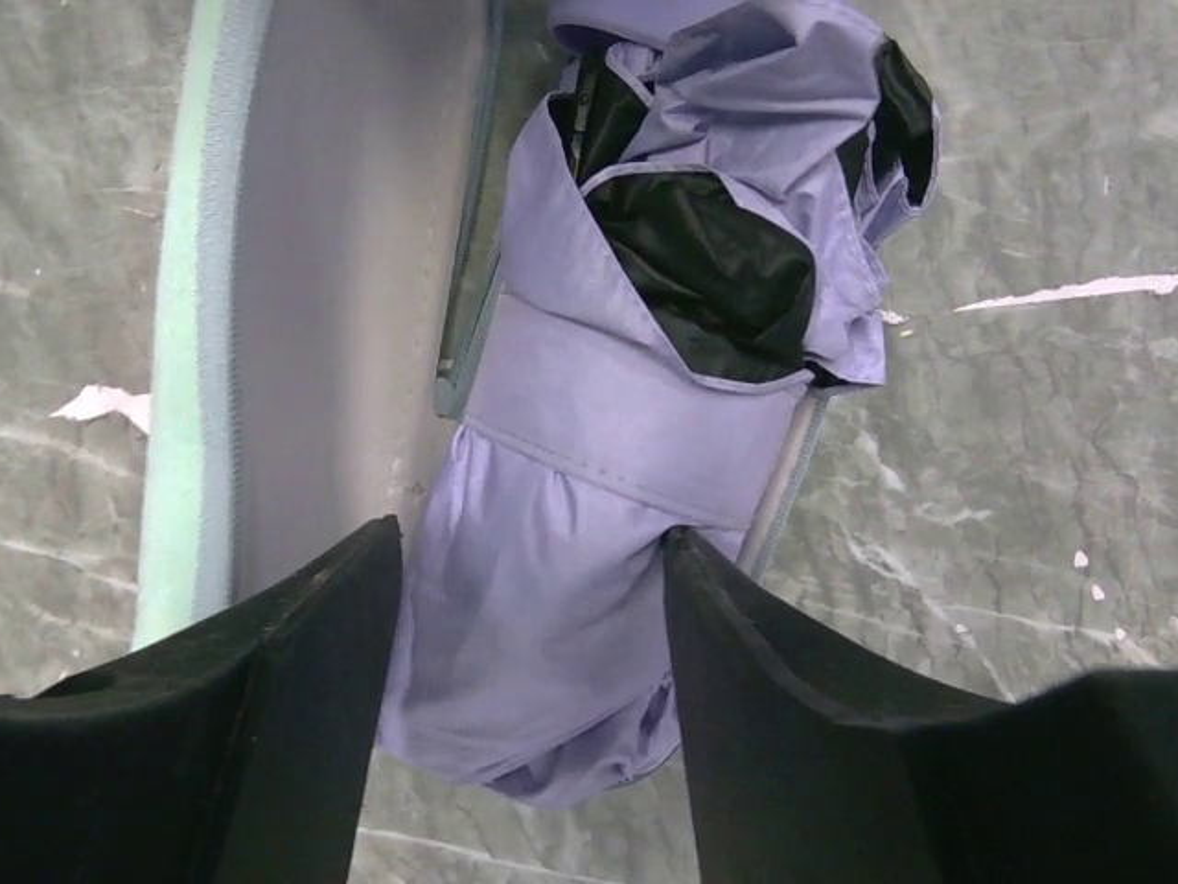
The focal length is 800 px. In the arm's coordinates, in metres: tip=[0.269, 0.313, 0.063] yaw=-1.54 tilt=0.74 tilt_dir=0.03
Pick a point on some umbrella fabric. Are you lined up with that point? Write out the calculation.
Umbrella fabric: at (720, 166)
Going straight down, the gripper lands at: (528, 538)
Gap right in the image ≈ 0.033 m
Gap up in the image ≈ 0.066 m
Image right, in the arm's axes = (cos(yaw), sin(yaw)) = (cos(-1.54), sin(-1.54)) = (0.031, -1.000)
Image up, in the arm's axes = (-sin(yaw), cos(yaw)) = (1.000, 0.031)
Move = gap right × image right + gap up × image up = 0.033 × (0.031, -1.000) + 0.066 × (1.000, 0.031) = (0.067, -0.031) m
Target = tip + move = (0.269, 0.313) + (0.067, -0.031) = (0.336, 0.282) m
Length of the move = √(0.067² + (-0.031)²) = 0.074 m
Lined up (within 0.02 m)? 0.074 ≥ 0.02, so no
